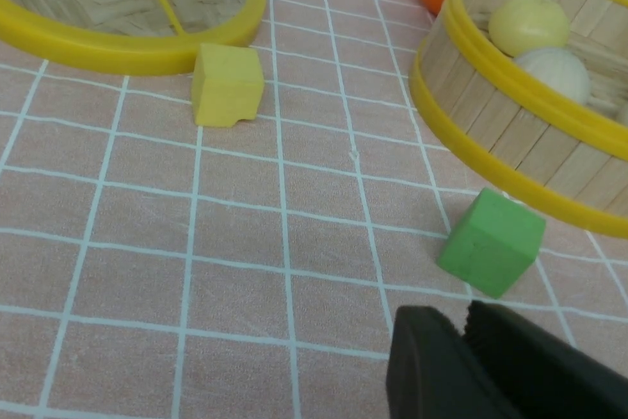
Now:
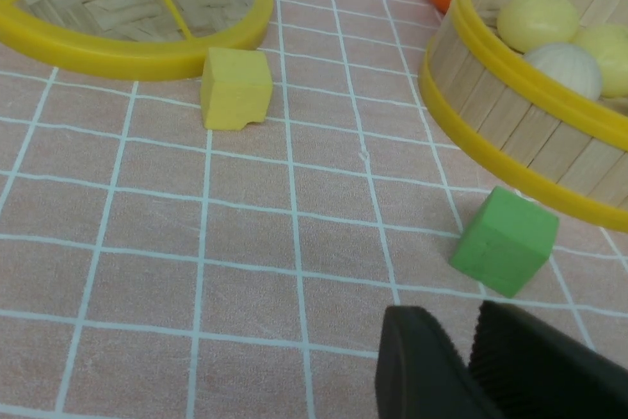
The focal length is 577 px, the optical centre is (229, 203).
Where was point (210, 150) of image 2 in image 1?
[201, 146]
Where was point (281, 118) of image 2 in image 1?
[272, 116]
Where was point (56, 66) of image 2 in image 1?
[46, 59]
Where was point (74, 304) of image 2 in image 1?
[60, 299]
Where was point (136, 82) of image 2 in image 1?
[127, 76]
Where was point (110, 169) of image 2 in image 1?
[99, 163]
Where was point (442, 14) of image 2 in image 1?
[434, 16]
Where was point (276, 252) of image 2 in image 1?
[264, 250]
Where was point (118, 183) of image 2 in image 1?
[107, 178]
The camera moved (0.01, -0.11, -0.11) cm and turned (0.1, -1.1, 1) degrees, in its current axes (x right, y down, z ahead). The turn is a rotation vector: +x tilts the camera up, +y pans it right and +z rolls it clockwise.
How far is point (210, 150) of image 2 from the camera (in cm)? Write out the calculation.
In image 1: (201, 146)
Lens distortion: small
With the camera's turn undone = (201, 146) rotated by (-0.1, 1.1, -1) degrees = (211, 147)
Disparity in y = 147 - 150 = -3 px, too small to triangulate
Estimated depth: about 35.4 cm
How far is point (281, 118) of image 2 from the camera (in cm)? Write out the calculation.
In image 1: (272, 116)
Lens distortion: small
With the camera's turn undone = (272, 116) rotated by (-0.1, 1.1, -1) degrees = (282, 116)
Disparity in y = 116 - 118 = -2 px, too small to triangulate
Estimated depth: about 39.1 cm
